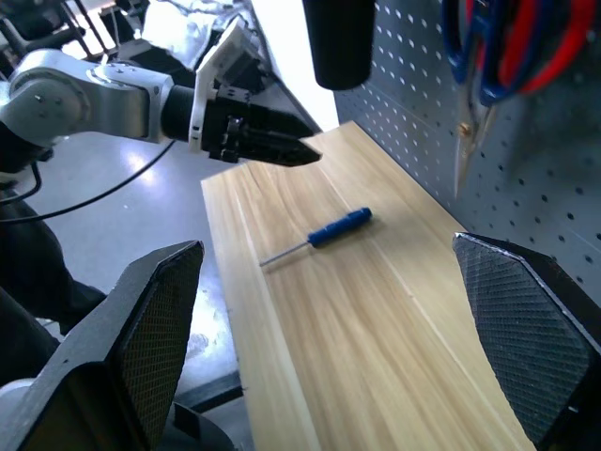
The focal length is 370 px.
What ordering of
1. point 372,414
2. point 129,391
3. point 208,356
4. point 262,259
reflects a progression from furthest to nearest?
point 208,356 → point 262,259 → point 372,414 → point 129,391

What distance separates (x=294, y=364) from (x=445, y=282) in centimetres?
17.5

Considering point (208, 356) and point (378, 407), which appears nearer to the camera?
point (378, 407)

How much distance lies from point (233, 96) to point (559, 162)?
0.863 ft

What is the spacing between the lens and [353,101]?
641 millimetres

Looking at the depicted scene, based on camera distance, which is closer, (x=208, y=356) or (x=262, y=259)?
(x=262, y=259)

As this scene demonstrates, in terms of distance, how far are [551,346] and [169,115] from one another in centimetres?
34.0

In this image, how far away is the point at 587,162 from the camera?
23.7 cm

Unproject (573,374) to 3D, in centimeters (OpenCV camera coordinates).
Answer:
(4.6, 2.5, 6.0)

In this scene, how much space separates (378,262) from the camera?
0.422 metres

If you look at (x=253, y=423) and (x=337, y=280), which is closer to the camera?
(x=253, y=423)

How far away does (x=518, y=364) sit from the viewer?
0.245ft

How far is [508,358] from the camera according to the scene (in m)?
0.078

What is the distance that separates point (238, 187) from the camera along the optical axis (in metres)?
0.610

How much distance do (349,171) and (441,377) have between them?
0.329 m

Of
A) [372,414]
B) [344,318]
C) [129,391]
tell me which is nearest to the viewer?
[129,391]

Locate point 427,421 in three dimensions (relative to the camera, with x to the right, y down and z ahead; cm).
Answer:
(10.6, 15.7, 29.2)

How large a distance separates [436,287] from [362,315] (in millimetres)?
81

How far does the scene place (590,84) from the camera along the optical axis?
0.683 feet

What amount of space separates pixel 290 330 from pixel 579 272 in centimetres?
25.8

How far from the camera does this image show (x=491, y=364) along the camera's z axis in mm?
85

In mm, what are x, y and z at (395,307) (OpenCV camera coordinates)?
(103, 84, 374)

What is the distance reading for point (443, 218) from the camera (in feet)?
1.459
